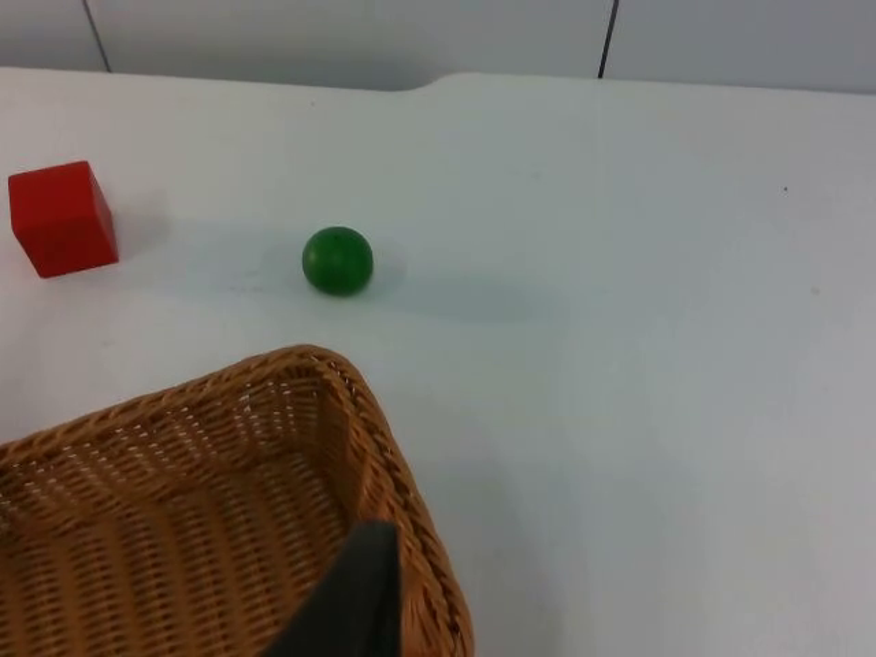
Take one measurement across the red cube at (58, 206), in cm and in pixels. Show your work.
Actual size ≈ 6.6 cm
Opposite edges: (51, 167), (72, 271)
Apparent size = √((72 − 51)² + (271 − 167)²) = 106 px
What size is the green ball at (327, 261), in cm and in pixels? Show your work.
Actual size ≈ 4.3 cm
Opposite edges: (303, 261), (372, 261)
Apparent size = 372 − 303 = 69 px
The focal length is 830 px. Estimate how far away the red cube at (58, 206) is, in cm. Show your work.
Distance from the camera = focal length × actual size ÷ apparent size = 830 × 6.6 ÷ 106 = 51.7 cm
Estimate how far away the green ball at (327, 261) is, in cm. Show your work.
Distance from the camera = focal length × actual size ÷ apparent size = 830 × 4.3 ÷ 69 = 51.7 cm
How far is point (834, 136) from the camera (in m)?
0.64
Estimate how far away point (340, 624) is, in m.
0.09
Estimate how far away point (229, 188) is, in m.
0.60
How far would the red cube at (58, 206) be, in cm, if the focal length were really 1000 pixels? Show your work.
Distance from the camera = focal length × actual size ÷ apparent size = 1000 × 6.6 ÷ 106 = 62.3 cm
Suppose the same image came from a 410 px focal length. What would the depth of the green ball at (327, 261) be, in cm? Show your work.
Distance from the camera = focal length × actual size ÷ apparent size = 410 × 4.3 ÷ 69 = 25.6 cm
